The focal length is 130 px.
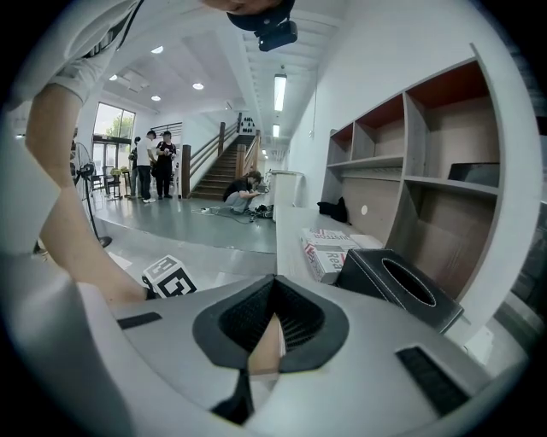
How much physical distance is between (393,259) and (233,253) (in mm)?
1165

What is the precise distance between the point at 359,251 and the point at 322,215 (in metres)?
0.673

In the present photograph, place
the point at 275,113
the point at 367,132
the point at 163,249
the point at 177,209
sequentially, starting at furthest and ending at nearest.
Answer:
the point at 275,113 → the point at 177,209 → the point at 163,249 → the point at 367,132

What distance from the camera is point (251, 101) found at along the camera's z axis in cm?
248.1

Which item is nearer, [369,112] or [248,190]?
[369,112]

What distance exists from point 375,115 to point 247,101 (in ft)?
10.465

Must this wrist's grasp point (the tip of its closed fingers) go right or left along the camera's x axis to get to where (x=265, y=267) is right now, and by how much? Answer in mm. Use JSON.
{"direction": "left", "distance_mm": 98}

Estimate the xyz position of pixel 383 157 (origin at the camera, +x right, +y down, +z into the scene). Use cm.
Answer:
(36.2, -18.7, 34.3)

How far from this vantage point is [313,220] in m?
0.728

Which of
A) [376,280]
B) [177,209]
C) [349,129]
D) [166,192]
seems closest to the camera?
[376,280]

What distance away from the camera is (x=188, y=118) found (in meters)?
2.525

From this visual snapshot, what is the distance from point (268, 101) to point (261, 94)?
0.323 m

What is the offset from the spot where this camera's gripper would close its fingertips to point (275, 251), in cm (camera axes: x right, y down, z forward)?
(0.1, 31.8, 109.4)

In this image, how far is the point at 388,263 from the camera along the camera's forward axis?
0.190 metres

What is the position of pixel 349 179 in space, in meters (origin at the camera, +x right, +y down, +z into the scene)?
(0.483, -0.219, 0.777)

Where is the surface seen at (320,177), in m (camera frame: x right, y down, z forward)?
(0.490, -0.381, 1.349)

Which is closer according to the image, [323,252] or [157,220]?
[323,252]

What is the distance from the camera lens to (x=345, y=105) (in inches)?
30.62

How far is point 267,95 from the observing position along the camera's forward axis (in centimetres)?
243.0

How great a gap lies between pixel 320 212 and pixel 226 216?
5.155 ft

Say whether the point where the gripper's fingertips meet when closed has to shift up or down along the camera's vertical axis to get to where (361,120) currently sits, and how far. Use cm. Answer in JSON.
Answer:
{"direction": "up", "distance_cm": 49.2}

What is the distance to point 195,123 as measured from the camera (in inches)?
110.67

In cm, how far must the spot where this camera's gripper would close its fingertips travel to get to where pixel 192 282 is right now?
17.4

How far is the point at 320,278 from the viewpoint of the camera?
0.847 ft

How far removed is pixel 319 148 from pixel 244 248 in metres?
1.414

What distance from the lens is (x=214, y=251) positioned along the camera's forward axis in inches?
44.23

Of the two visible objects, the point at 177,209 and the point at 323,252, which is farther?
the point at 177,209
